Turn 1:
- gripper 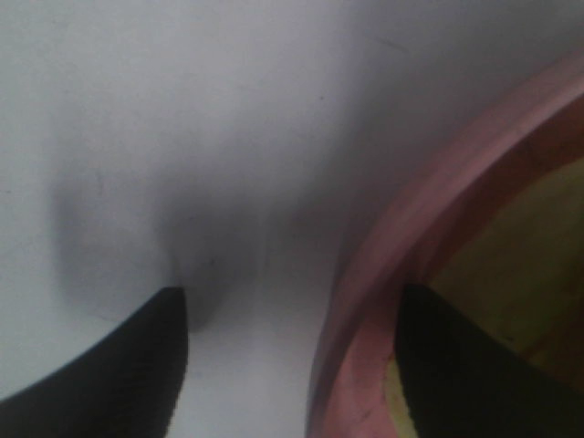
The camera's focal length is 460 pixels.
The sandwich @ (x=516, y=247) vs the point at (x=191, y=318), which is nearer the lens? Closer: the sandwich @ (x=516, y=247)
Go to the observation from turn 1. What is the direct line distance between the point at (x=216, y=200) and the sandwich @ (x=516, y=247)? Best guess: 7.4 cm.
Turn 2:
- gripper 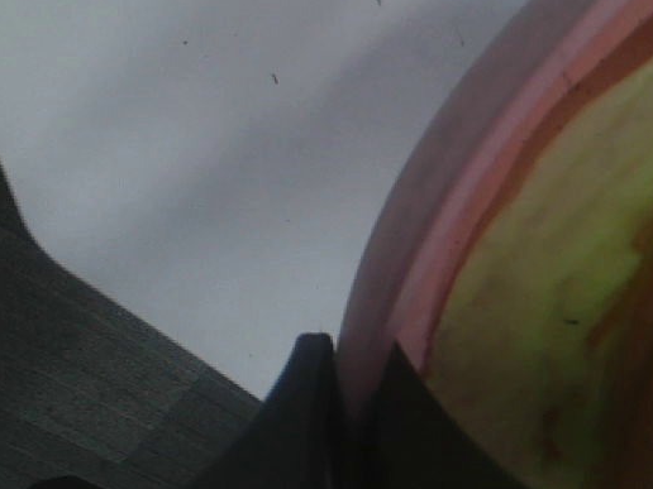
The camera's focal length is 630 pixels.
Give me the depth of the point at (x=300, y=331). Its depth is about 30.1 cm.
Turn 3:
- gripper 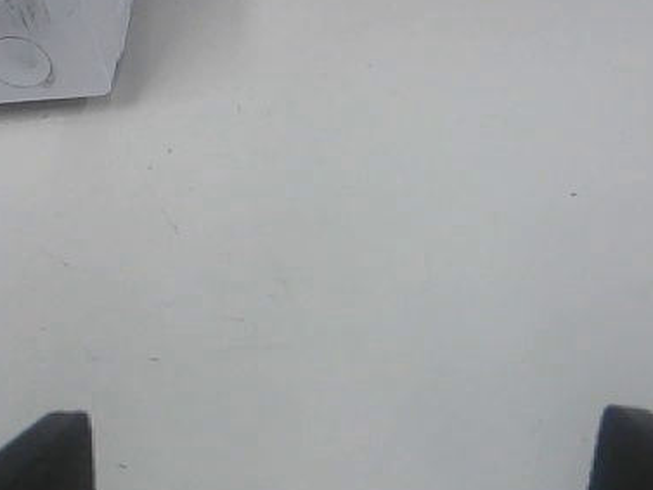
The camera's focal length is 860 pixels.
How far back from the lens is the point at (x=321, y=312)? It's 43.1 cm away.
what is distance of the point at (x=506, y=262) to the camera Its depth is about 44.4 cm.
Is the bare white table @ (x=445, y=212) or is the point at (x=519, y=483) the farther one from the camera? The bare white table @ (x=445, y=212), I'd say.
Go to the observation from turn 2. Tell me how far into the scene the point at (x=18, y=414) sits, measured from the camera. That's 111.2 cm.
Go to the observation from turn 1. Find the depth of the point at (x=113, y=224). About 12.0 cm.
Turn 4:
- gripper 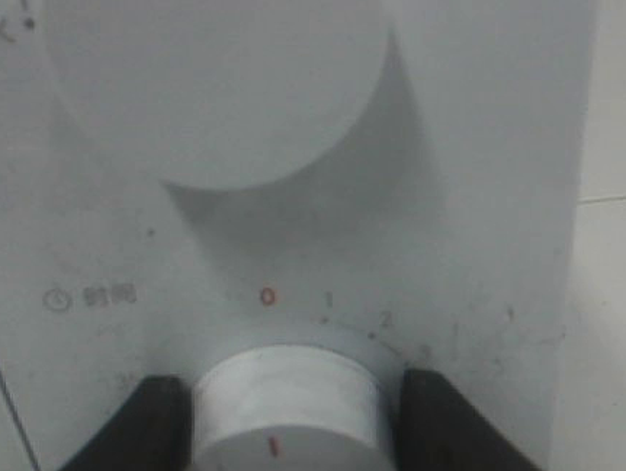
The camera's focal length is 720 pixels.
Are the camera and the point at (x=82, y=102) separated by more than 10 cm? nope
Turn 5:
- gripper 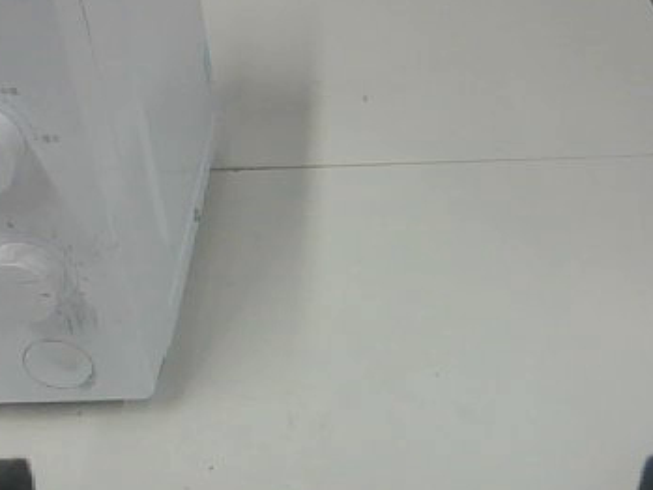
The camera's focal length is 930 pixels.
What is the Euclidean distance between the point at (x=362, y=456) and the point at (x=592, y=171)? I get 31.4 cm.
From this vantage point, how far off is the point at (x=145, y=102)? Close to 49.9 cm.
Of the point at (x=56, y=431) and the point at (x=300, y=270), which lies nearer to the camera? The nearer one is the point at (x=56, y=431).
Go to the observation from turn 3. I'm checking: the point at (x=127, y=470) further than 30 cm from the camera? yep
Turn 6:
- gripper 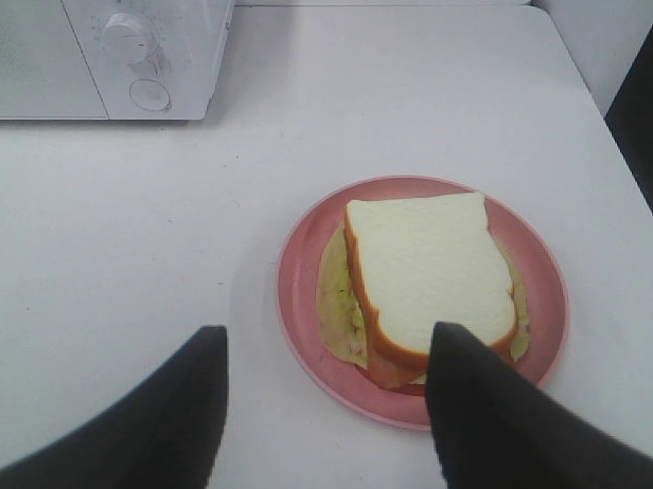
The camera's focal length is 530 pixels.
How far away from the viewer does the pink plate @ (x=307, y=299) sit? Roughly 39.7 cm.
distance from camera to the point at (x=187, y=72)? About 47.0 cm.
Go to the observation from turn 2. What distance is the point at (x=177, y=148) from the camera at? The depth is 24.9 cm.
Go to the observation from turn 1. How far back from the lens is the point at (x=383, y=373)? Around 12.7 cm.
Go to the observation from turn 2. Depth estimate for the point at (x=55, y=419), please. Close to 113.9 cm.
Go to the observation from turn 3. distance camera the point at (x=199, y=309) I'd say 43.8 cm.
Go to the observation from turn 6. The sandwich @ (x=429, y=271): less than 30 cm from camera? nope
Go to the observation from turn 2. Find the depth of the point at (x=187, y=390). The camera is 120.5 cm from the point at (x=187, y=390).
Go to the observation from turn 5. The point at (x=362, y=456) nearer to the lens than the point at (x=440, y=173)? yep
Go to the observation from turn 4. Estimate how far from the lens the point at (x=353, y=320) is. It's 11.6 cm away.
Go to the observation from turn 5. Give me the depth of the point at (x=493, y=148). Estimated at 70.6 cm.
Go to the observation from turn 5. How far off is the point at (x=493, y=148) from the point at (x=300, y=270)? Estimated: 19.1 cm.
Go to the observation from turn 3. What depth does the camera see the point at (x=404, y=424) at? The point at (x=404, y=424) sits about 38.8 cm away.
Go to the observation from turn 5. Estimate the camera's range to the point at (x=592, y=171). Depth: 68.9 cm.
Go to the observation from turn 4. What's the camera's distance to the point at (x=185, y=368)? 12.0 cm.
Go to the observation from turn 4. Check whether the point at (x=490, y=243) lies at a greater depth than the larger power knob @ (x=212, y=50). yep
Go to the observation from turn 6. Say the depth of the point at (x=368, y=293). It's about 35.1 cm away.
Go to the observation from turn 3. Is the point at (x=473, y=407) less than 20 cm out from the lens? nope
